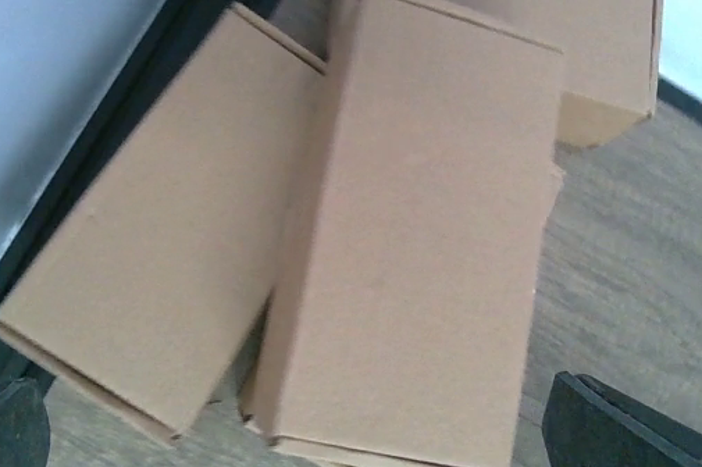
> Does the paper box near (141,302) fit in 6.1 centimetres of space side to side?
no
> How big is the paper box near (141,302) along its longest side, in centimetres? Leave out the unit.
18.1
